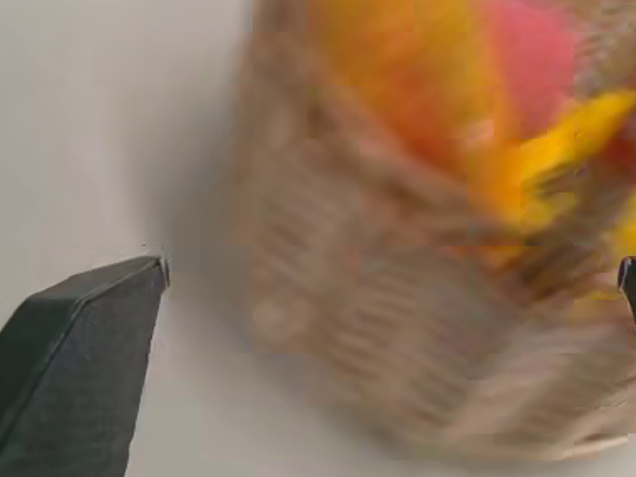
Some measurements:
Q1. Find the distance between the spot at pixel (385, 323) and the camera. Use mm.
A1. 174 millimetres

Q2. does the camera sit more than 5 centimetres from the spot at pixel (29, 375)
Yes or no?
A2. yes

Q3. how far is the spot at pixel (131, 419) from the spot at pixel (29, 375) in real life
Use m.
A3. 0.028 metres

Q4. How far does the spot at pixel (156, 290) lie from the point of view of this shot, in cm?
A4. 10.1 centimetres

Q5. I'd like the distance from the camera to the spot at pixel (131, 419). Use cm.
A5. 9.0 centimetres

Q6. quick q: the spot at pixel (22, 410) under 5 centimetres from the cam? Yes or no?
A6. no

